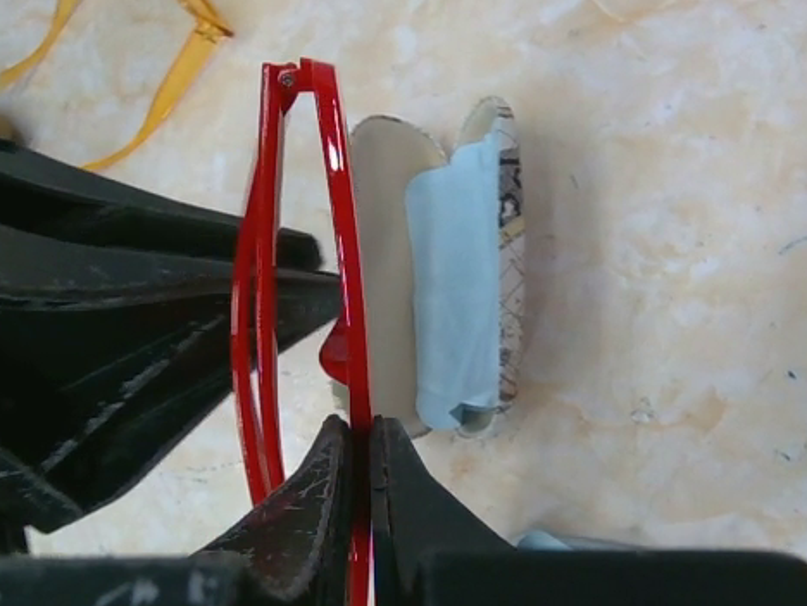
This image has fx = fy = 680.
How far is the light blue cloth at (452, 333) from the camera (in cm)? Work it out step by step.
Physical size ≈ 14.2 cm
Endpoints: (452, 156), (452, 429)
Size in the image = 429 - 156 = 273 px
Distance from the camera = focal length * physical size / size in the image = 680 * 14.2 / 273 = 35.4 cm
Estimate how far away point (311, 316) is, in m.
0.163
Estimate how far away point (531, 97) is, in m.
0.354
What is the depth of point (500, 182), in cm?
29.3
